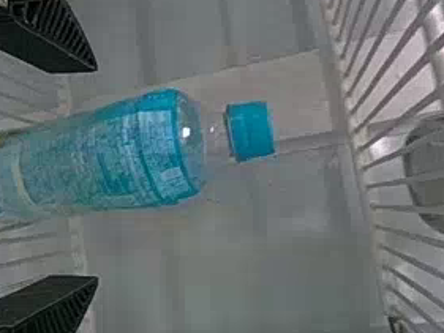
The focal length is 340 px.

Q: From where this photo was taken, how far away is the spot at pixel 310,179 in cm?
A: 34.4
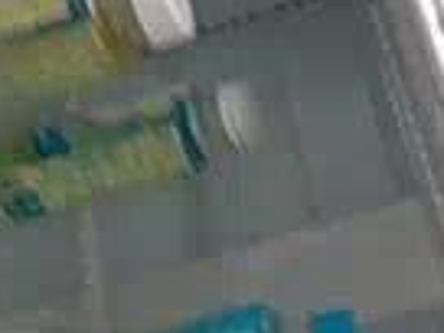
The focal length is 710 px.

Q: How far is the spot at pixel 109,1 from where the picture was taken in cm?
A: 32.0
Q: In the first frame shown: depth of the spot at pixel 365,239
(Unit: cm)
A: 33.1
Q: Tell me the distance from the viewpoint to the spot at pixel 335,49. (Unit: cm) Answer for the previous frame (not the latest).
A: 31.6
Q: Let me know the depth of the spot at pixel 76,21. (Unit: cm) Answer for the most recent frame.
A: 31.9
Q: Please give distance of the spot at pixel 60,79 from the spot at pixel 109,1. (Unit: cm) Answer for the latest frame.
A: 4.4
